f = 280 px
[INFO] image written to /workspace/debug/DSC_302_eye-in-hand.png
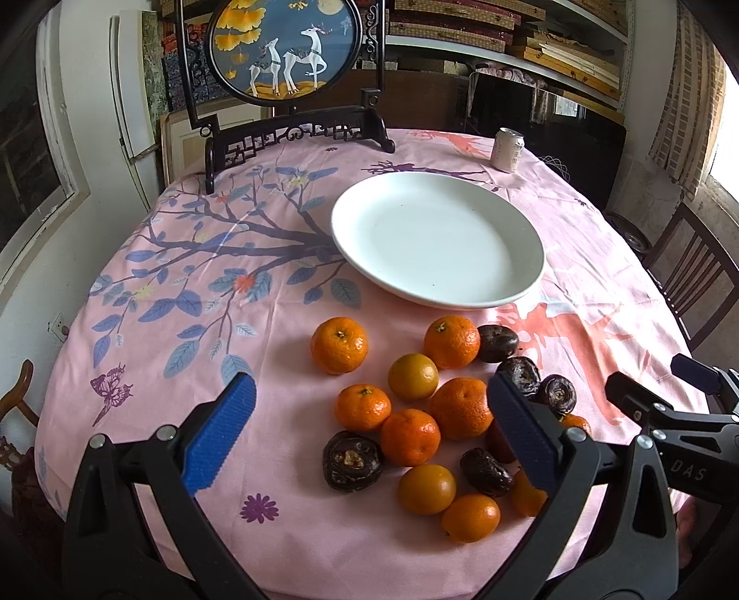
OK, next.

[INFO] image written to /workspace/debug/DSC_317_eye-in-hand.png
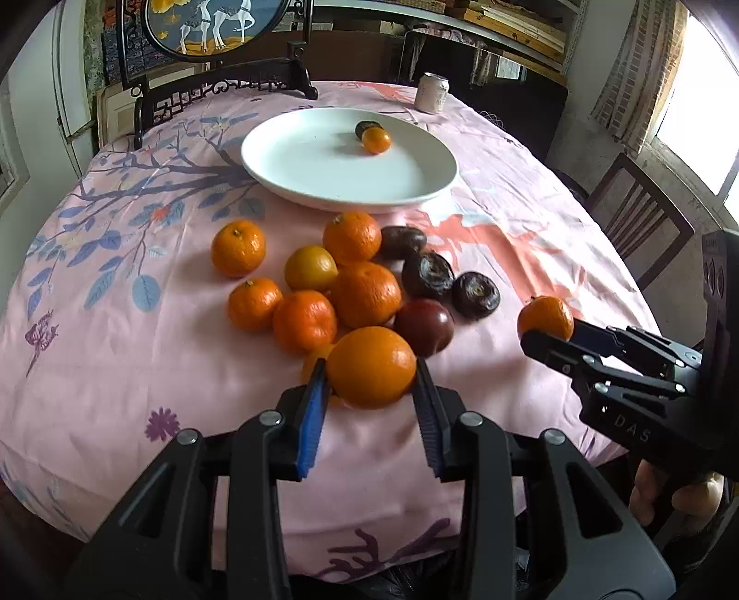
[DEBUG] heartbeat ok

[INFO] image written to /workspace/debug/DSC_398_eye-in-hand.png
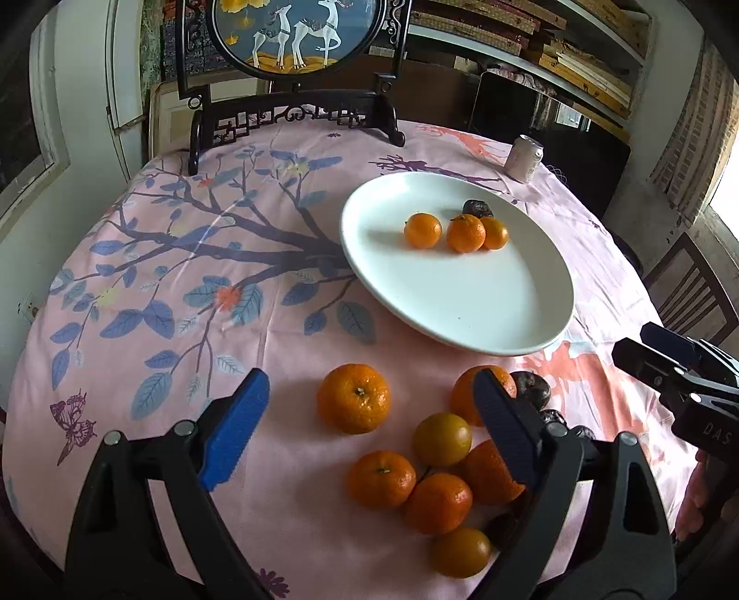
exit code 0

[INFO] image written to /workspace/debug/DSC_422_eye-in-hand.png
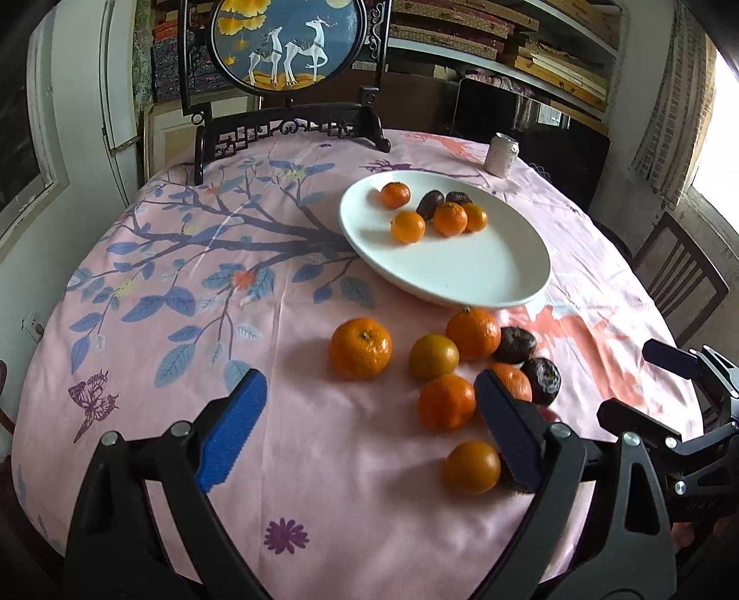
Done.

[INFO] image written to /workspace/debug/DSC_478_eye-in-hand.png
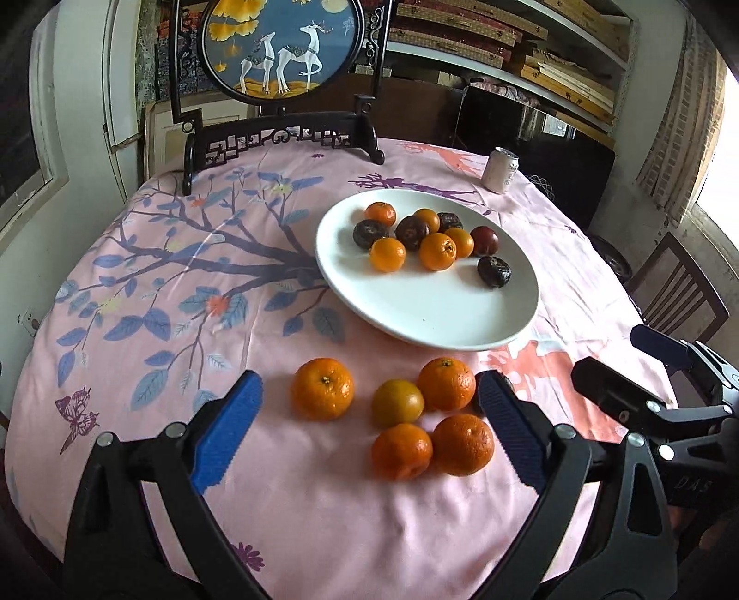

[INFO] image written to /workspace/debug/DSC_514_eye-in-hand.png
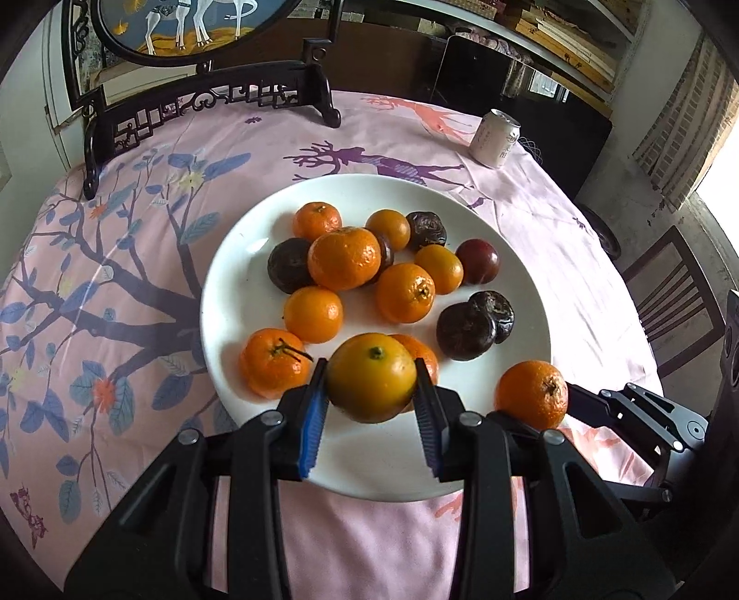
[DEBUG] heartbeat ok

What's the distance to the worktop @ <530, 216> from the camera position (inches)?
13.0 in

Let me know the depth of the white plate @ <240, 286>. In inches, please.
7.1 in

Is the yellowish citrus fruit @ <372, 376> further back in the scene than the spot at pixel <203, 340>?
no

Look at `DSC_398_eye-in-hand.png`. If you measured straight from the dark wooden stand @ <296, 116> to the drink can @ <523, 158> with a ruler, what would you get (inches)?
17.0 in

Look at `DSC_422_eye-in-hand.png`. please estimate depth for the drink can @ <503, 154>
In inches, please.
19.5 in

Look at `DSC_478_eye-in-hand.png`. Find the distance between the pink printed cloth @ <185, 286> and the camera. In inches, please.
10.0 in

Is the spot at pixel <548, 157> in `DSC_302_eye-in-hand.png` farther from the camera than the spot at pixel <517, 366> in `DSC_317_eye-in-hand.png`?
yes

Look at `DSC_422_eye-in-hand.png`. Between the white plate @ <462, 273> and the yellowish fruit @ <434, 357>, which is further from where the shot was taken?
the white plate

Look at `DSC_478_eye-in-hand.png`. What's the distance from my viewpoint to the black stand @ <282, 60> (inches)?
14.0 in

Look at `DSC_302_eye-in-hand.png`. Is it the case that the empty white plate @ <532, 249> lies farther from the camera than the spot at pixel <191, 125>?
no

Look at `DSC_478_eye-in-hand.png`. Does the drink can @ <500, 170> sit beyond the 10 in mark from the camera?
yes

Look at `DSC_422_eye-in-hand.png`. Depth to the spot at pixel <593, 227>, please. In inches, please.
17.0 in

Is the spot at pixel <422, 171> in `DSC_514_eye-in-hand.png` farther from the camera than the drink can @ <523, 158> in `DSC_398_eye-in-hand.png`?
no

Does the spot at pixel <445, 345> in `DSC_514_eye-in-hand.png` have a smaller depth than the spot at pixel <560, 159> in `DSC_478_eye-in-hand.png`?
yes

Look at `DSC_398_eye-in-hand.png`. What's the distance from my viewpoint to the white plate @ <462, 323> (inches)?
9.1 in

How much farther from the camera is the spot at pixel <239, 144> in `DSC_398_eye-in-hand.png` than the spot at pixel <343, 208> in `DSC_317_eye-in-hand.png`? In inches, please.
6.9 in

